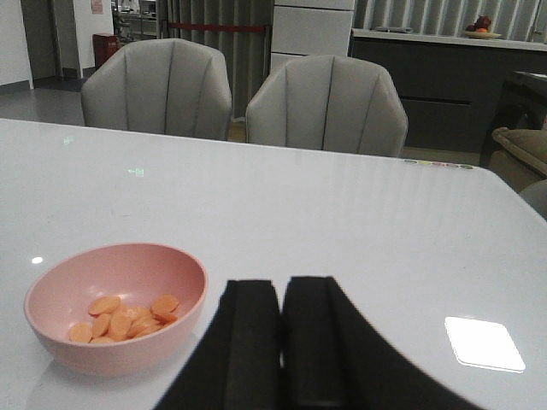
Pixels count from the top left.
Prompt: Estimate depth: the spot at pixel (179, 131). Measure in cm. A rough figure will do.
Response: 141 cm

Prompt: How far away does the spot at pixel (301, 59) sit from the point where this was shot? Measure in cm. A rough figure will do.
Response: 132 cm

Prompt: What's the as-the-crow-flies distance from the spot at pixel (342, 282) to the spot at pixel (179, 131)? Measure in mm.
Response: 1071 mm

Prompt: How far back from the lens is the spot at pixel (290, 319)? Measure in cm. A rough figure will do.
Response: 10 cm

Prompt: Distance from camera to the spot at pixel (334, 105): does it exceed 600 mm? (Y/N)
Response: Y

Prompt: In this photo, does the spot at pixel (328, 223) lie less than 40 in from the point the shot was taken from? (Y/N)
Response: Y

